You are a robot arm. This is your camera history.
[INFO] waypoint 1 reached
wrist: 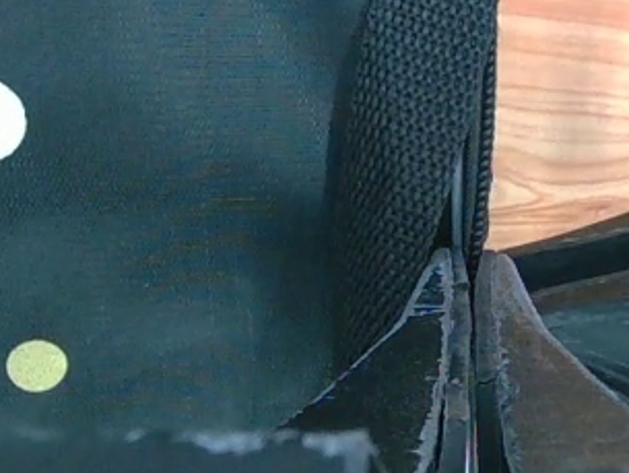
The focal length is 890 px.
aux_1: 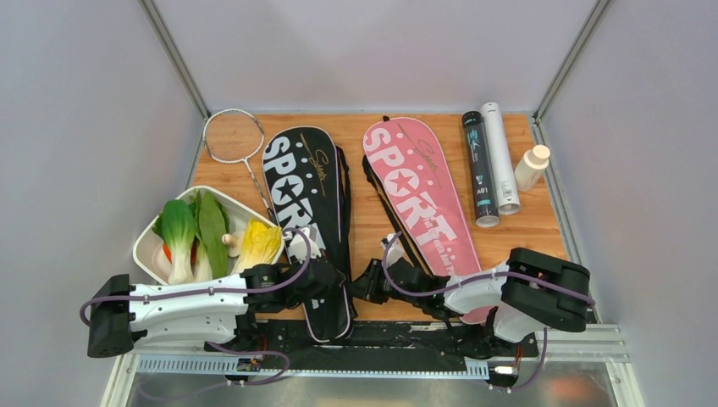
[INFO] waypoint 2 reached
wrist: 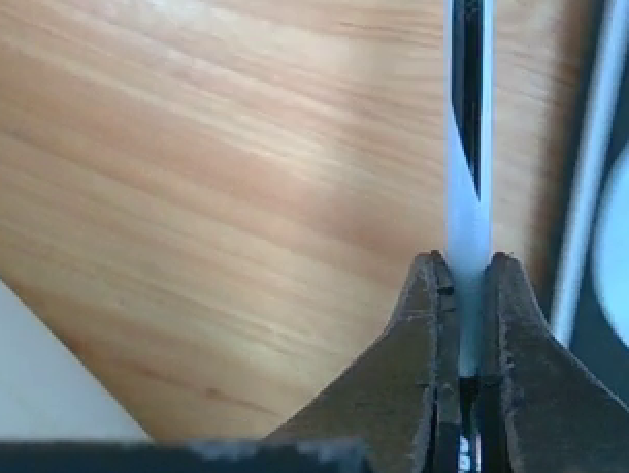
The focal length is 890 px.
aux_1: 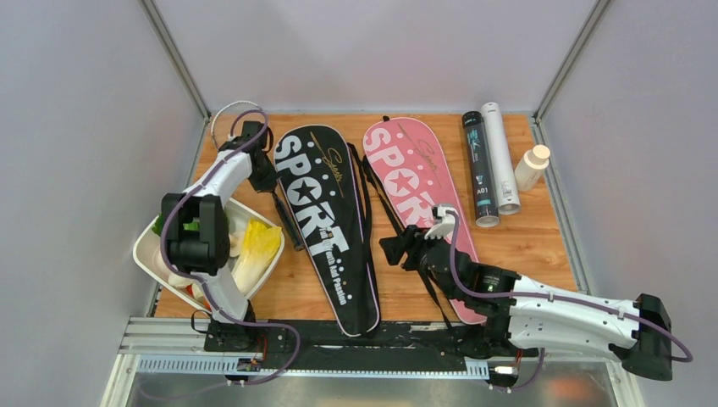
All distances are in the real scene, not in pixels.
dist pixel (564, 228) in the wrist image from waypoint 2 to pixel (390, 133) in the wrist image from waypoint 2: 0.045 meters.
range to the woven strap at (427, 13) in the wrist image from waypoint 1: 0.148 meters.
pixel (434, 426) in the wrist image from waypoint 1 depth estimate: 0.081 meters.
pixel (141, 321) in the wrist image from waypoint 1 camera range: 0.211 meters.
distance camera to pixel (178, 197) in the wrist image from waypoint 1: 0.204 meters.
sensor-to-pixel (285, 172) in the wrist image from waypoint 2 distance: 0.209 meters.
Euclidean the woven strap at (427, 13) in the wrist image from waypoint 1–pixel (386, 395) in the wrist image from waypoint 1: 0.081 meters.
